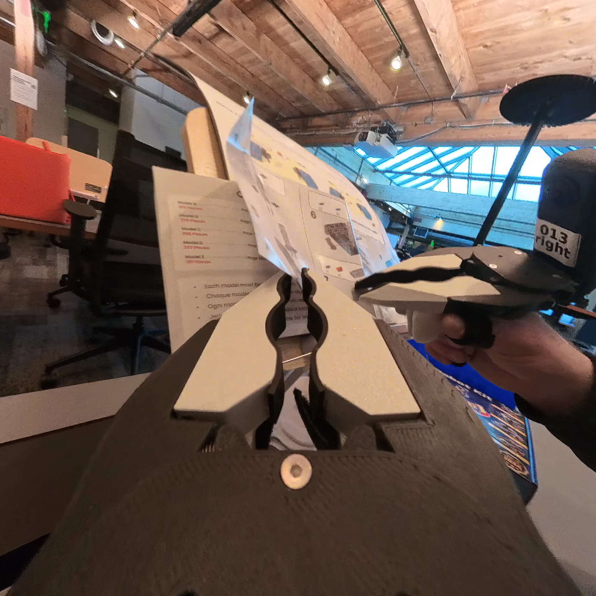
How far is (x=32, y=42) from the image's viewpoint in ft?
11.905

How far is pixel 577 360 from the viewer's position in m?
0.211

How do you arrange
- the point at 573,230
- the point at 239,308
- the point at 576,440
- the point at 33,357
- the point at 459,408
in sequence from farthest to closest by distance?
the point at 33,357, the point at 576,440, the point at 573,230, the point at 239,308, the point at 459,408

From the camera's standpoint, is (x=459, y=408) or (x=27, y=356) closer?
(x=459, y=408)

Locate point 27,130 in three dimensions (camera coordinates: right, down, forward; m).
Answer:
(-4.359, -2.706, 4.034)

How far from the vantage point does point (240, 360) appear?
0.078m

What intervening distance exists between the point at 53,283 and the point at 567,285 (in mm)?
2766

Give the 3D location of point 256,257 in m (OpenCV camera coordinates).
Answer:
(-0.028, -0.028, 0.172)

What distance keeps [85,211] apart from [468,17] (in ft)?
13.098

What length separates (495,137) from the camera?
358.5cm

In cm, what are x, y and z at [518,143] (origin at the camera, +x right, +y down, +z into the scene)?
(305.5, -213.5, 346.3)

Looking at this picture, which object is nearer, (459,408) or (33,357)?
(459,408)

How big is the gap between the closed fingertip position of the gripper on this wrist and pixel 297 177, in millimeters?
167

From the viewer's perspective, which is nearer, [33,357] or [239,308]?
[239,308]

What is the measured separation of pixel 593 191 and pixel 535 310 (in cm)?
8.2

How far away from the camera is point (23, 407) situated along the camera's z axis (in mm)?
249

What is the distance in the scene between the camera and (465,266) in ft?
0.756

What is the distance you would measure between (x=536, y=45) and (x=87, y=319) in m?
4.920

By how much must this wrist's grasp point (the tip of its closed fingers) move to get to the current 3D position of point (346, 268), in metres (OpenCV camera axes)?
(0.049, -0.015, 0.102)

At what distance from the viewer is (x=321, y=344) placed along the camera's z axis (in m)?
0.090

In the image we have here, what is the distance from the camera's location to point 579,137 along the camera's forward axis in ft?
9.733

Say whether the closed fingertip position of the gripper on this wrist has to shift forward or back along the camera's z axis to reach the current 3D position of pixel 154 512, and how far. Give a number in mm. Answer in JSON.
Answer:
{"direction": "back", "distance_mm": 108}

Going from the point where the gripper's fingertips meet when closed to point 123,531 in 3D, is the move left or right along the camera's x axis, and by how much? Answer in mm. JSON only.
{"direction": "left", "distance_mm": 29}

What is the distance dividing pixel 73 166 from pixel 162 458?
182.2 centimetres

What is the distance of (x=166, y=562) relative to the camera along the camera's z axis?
0.039 meters

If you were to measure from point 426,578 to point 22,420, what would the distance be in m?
0.352

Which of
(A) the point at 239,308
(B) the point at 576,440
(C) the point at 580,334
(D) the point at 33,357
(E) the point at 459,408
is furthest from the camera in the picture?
(C) the point at 580,334
